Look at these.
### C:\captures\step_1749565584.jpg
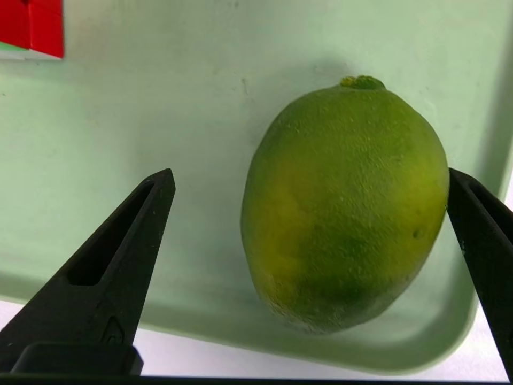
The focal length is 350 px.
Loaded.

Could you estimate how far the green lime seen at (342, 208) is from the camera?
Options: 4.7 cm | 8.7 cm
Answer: 8.7 cm
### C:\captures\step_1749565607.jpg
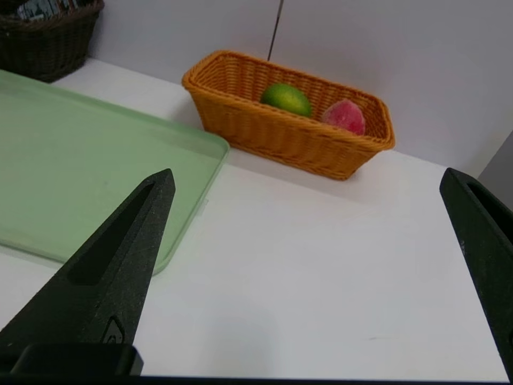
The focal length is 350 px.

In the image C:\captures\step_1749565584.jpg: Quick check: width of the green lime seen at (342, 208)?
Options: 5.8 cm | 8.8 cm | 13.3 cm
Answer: 5.8 cm
